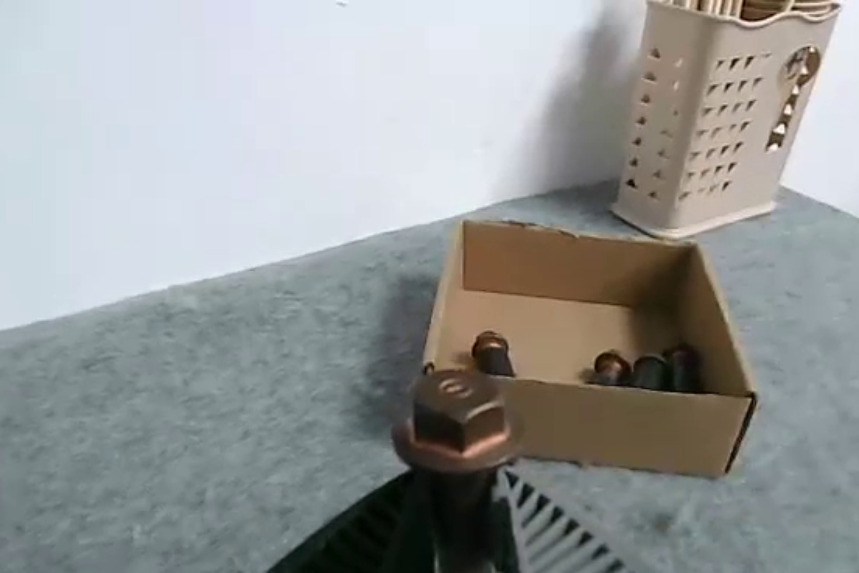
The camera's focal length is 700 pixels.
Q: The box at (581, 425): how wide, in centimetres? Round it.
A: 15 centimetres
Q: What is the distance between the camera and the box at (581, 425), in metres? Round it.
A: 0.33 metres
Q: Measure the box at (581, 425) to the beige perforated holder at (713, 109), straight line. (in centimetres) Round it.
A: 27 centimetres
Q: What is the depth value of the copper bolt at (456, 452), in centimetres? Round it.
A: 12 centimetres
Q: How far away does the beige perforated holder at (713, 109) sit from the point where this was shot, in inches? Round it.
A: 19 inches
